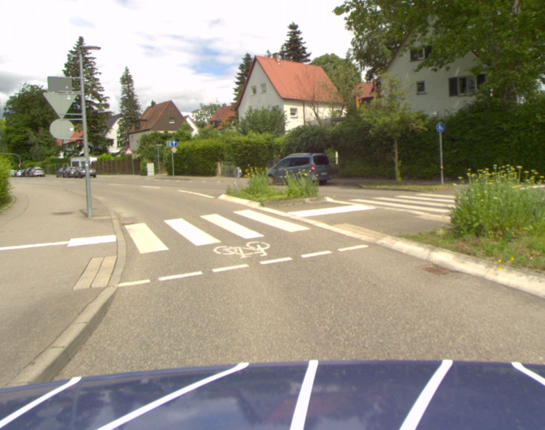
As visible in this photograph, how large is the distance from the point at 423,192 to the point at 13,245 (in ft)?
43.5

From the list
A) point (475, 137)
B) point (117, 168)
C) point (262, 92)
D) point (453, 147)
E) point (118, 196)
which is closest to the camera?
point (475, 137)

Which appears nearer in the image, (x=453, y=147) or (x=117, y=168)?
(x=453, y=147)

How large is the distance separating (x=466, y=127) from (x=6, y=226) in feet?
57.3

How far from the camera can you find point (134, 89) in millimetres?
77134

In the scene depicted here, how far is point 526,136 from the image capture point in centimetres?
1513

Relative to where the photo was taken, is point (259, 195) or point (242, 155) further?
point (242, 155)

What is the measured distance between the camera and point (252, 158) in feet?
98.2

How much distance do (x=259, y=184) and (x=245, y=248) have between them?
24.6 ft

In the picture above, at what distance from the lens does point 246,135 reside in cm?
3717

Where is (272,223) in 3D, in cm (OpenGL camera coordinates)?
(7, -19, -1054)

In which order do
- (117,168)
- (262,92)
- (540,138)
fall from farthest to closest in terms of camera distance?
1. (117,168)
2. (262,92)
3. (540,138)

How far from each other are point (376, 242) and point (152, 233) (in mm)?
5688

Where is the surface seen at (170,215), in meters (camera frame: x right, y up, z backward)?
(-3.20, 0.04, -13.41)

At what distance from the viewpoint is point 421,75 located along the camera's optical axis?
87.9ft

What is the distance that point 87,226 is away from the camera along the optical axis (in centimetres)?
1181

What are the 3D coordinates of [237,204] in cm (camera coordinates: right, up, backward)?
(-113, 42, -1427)

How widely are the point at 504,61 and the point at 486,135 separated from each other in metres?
3.22

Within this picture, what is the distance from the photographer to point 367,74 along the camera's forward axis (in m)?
42.1

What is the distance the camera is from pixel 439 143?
18.3 meters

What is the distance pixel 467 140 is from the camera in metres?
16.9

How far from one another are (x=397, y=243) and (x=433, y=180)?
13022 millimetres

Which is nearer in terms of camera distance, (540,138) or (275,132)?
(540,138)
